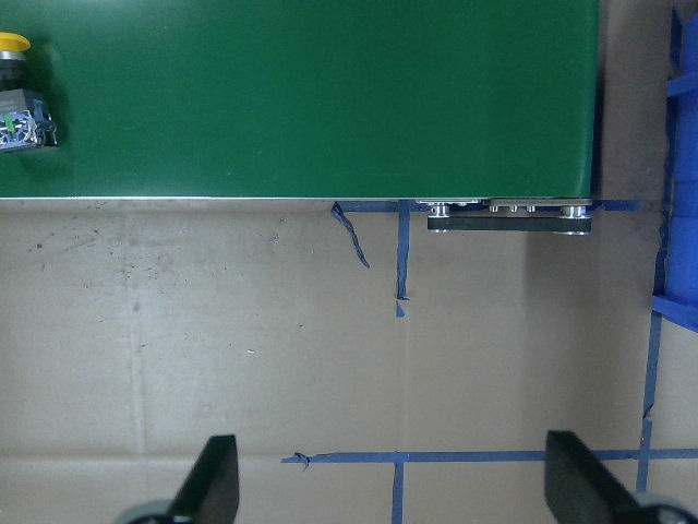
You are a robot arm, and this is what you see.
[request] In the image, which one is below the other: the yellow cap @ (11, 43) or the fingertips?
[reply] the fingertips
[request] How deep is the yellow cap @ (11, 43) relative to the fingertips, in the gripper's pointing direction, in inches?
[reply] 8.7
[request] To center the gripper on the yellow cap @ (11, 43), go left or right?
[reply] left
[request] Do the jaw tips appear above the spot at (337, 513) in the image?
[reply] yes
